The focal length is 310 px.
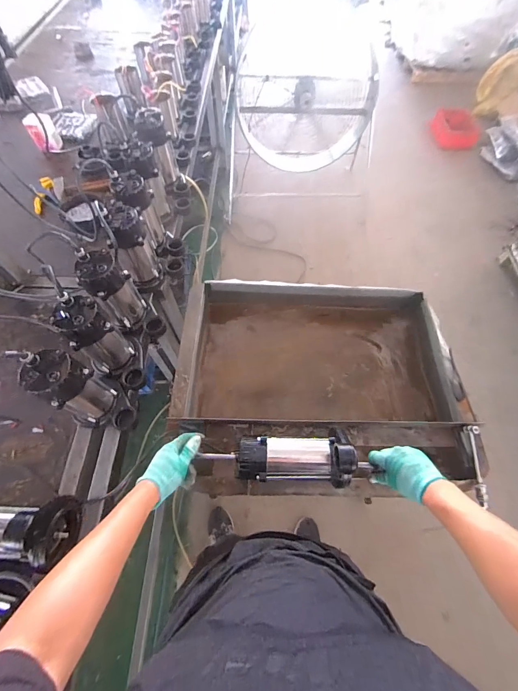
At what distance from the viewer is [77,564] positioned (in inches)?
15.89

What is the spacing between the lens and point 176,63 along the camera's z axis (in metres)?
1.259

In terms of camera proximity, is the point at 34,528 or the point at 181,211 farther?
the point at 181,211

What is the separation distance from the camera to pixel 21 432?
2.367 ft

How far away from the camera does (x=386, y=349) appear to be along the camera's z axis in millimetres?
967

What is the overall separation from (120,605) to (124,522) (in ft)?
2.908

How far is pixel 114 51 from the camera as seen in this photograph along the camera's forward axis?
5.051ft

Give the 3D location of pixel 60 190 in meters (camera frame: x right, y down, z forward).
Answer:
(-0.674, -0.528, 1.043)

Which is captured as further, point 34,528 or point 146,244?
point 146,244

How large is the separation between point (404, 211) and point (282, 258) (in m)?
0.978

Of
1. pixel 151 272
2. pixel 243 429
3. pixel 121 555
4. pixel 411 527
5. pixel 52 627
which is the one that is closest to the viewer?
pixel 52 627

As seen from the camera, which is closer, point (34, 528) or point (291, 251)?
point (34, 528)

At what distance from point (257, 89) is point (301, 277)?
1050 millimetres

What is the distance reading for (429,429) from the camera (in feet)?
2.443

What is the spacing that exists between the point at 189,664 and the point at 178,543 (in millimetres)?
1192

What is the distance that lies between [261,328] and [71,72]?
1.635 meters

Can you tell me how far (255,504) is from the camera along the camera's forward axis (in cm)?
135.7

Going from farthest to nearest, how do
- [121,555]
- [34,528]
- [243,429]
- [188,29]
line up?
[188,29], [243,429], [34,528], [121,555]

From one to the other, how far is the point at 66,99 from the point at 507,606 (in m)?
2.057

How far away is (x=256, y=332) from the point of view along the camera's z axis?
39.37 inches

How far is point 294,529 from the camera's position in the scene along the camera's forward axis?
1.283m

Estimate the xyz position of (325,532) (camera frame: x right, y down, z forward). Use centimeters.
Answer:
(28.9, 80.8, 135.1)

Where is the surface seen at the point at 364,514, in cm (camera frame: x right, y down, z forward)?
(45.7, 72.8, 133.8)
